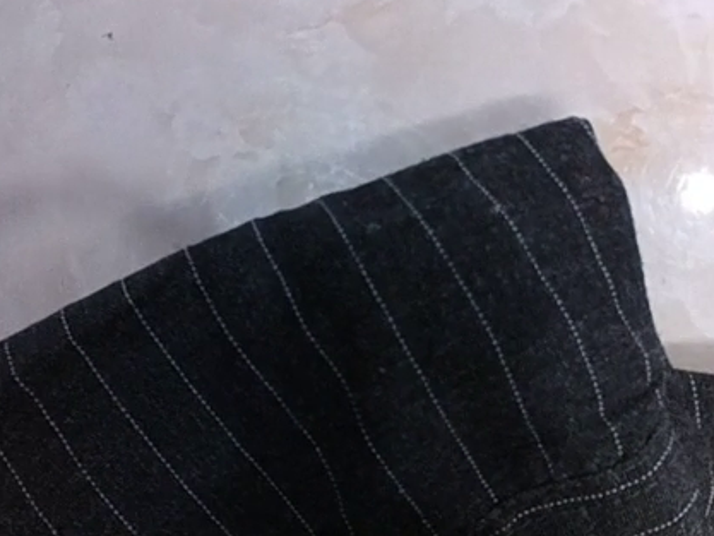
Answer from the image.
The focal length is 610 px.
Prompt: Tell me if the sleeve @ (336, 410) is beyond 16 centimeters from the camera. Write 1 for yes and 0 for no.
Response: 0

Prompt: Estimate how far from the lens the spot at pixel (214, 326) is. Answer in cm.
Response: 8.9 centimeters

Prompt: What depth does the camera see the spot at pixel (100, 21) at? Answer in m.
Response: 0.112 meters

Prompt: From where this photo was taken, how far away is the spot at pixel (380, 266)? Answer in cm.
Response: 8.9 centimeters

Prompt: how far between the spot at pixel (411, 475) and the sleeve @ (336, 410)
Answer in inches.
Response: 0.6 inches

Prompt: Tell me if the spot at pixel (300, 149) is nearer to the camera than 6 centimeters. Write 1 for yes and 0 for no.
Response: 0

